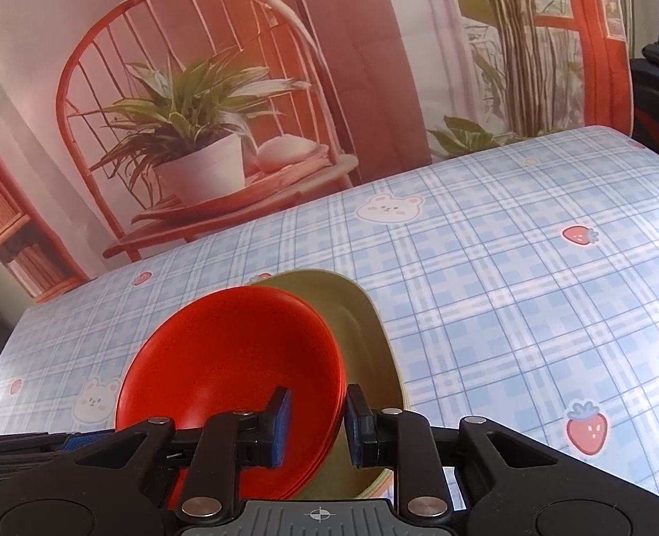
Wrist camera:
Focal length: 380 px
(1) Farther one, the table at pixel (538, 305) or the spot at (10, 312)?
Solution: The spot at (10, 312).
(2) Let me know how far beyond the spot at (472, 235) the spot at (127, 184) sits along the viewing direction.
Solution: 0.255 m more distance.
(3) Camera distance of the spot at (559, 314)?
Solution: The spot at (559, 314) sits about 0.216 m away.
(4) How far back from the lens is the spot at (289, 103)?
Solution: I'd estimate 0.507 m.
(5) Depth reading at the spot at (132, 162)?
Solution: Estimated at 0.531 m.
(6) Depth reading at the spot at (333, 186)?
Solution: Approximately 0.599 m.
